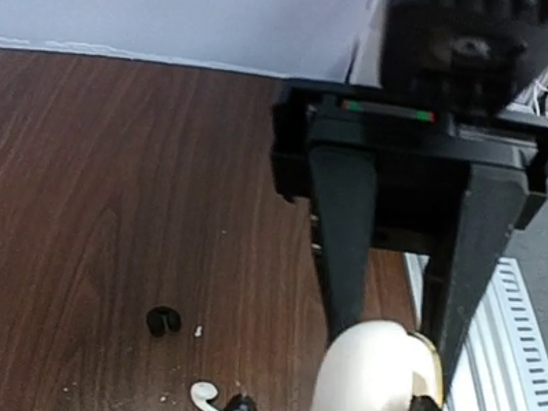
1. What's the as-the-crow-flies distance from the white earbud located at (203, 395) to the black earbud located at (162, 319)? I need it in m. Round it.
0.07 m
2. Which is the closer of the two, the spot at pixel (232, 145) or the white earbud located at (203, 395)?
The white earbud located at (203, 395)
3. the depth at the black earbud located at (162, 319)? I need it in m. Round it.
0.34 m
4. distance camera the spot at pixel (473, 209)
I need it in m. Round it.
0.12 m
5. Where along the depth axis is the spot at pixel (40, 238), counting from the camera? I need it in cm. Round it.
38 cm
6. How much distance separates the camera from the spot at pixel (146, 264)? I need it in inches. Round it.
15 in
